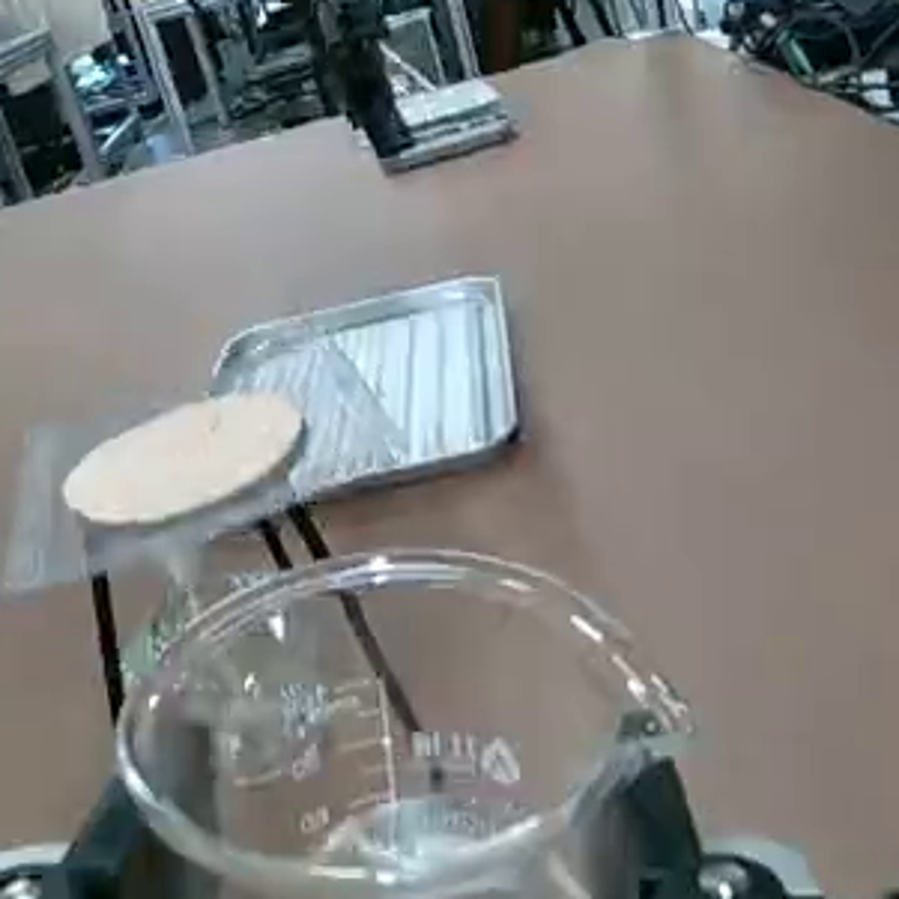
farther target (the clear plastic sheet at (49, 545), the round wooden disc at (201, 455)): The clear plastic sheet
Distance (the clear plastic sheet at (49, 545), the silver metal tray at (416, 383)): 224 mm
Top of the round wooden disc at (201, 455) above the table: 139 mm
